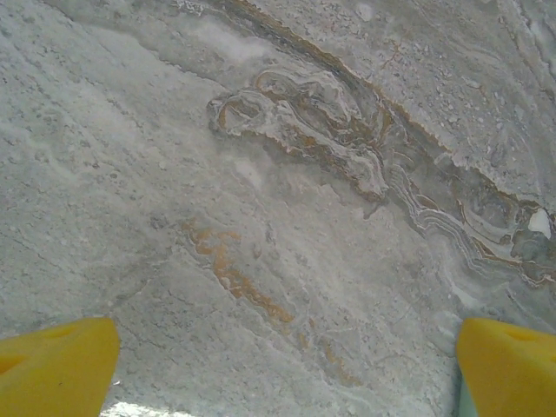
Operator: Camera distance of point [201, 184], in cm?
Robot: 16.0 centimeters.
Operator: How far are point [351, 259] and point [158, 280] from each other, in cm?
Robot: 9.7 centimeters.
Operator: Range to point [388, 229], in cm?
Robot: 19.0 centimeters.
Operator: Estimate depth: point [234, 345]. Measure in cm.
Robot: 16.2 centimeters.
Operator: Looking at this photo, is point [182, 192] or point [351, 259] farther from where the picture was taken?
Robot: Point [351, 259].
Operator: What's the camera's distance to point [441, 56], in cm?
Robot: 20.8 centimeters.
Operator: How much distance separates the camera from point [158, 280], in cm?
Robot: 15.2 centimeters.
